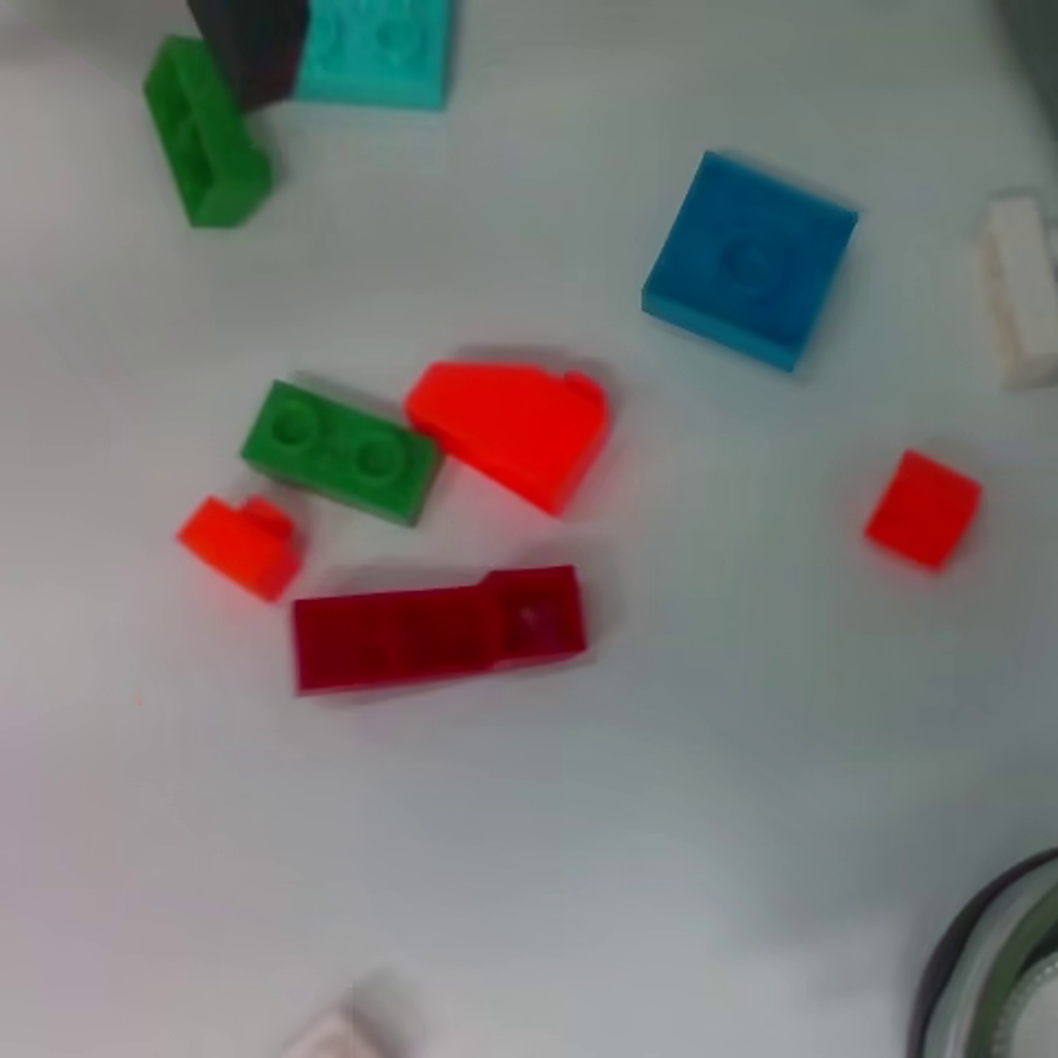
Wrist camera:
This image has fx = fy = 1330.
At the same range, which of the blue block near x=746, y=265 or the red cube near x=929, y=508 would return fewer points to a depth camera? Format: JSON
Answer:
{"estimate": "the red cube"}
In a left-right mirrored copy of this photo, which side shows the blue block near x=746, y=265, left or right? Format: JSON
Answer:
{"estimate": "left"}
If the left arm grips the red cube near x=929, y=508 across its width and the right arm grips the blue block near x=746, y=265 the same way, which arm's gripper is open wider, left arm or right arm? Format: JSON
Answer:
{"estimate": "right arm"}
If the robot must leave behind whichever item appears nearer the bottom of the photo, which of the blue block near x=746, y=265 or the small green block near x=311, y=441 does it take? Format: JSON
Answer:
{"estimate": "the blue block"}
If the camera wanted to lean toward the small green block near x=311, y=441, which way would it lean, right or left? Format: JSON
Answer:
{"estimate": "left"}
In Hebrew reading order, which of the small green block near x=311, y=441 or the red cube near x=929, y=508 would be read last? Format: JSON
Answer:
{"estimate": "the small green block"}
